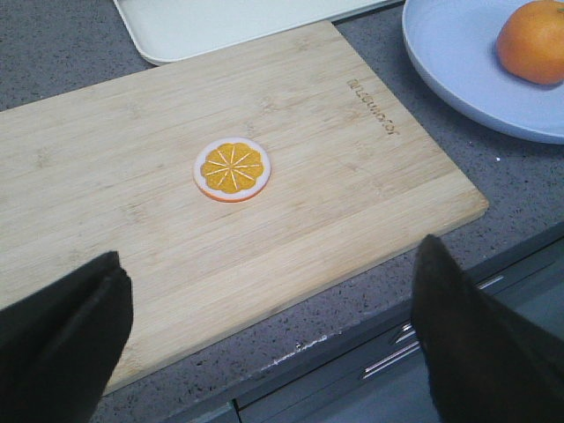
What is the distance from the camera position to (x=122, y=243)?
285mm

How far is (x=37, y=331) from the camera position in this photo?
7.1cm

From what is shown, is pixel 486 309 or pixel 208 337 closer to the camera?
pixel 486 309

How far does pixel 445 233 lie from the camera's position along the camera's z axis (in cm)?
30.9

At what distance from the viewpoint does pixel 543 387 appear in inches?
2.58

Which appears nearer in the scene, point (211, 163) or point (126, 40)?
point (211, 163)

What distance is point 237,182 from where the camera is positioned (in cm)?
31.1

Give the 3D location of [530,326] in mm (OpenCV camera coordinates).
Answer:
(43, 23, 76)

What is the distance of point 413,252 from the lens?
0.984 ft

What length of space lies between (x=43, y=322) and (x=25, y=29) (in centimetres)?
45.2

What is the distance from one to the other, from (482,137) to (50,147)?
0.345 m

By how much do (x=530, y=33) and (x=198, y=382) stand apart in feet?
1.251

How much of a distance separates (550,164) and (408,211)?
136 mm

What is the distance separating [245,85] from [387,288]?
204mm

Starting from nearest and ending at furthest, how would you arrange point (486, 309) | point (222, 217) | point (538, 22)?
point (486, 309)
point (222, 217)
point (538, 22)

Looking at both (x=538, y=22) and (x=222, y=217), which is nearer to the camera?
(x=222, y=217)

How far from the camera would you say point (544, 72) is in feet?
1.258

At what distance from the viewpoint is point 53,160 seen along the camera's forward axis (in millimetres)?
320

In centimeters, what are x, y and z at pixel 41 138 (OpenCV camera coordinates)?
(-18.3, -4.0, 33.1)

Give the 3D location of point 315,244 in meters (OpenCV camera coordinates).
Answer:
(0.022, 0.035, 0.291)

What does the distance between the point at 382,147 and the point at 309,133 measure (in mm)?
58

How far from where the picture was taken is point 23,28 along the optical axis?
1.405 feet

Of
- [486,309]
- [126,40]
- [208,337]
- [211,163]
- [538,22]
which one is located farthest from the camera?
[126,40]
